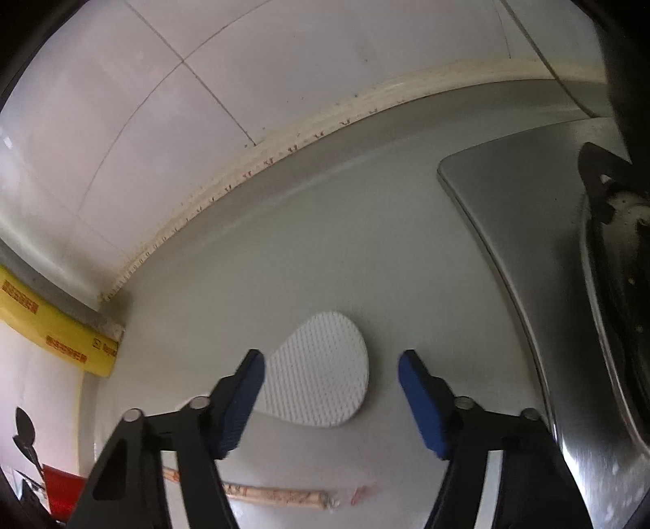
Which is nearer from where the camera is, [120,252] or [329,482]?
[329,482]

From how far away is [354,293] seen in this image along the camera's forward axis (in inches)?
6.27

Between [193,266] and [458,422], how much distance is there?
1.052 ft

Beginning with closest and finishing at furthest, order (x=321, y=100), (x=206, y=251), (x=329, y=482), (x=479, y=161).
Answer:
(x=329, y=482) < (x=479, y=161) < (x=321, y=100) < (x=206, y=251)

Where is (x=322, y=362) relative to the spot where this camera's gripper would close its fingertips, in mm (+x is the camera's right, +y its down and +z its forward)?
(-4, 11, 17)

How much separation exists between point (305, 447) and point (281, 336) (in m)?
0.078

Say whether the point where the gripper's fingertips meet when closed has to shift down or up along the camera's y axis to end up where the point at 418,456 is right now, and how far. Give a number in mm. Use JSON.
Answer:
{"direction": "down", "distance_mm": 47}

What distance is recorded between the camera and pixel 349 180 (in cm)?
21.8

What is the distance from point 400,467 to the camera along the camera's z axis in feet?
0.317

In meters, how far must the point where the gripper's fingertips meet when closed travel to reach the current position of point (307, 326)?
0.037

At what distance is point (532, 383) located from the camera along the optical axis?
3.31 inches

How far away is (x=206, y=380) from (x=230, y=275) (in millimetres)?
105

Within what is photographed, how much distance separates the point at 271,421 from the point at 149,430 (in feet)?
0.319

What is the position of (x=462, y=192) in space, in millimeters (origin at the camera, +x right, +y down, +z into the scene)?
(91, -62, 144)

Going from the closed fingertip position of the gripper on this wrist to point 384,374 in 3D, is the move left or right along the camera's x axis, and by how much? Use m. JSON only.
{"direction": "right", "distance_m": 0.030}

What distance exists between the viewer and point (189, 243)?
301 millimetres

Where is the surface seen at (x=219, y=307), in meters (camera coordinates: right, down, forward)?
(-0.102, 0.021, 0.223)

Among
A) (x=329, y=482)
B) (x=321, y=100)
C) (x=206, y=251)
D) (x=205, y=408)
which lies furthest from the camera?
(x=206, y=251)

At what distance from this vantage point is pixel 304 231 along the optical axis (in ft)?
0.694

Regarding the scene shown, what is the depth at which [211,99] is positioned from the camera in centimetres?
17.2

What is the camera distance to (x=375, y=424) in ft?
0.375

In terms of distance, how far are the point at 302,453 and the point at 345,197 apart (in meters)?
0.198

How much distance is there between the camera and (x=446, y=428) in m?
0.065

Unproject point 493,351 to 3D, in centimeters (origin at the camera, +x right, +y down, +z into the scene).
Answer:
(8.3, 3.4, 10.3)

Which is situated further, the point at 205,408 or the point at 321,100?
the point at 321,100

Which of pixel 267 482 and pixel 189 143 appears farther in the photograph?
pixel 189 143

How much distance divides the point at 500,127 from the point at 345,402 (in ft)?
0.863
